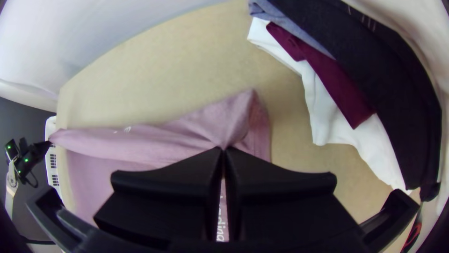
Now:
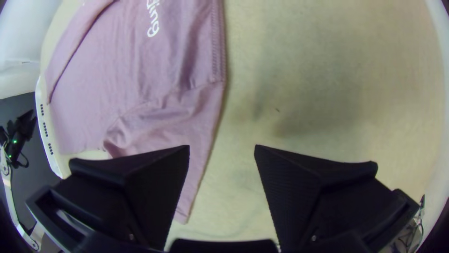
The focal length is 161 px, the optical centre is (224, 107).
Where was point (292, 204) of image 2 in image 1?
on the gripper
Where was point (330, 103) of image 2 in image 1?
out of view
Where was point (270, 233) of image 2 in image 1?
out of view
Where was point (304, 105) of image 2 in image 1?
out of view
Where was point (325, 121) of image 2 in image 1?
out of view
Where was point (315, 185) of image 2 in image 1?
on the gripper
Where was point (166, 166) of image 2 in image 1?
on the gripper
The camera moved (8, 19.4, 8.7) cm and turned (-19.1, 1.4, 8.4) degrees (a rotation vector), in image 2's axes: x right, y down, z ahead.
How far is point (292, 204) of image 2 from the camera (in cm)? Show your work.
Same point in image 1: it moves with the camera, so can't triangulate
Depth by eye ≈ 5.5 cm
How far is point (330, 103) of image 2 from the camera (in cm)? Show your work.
Same point in image 1: out of view, so can't triangulate
Depth by eye ≈ 10.9 cm
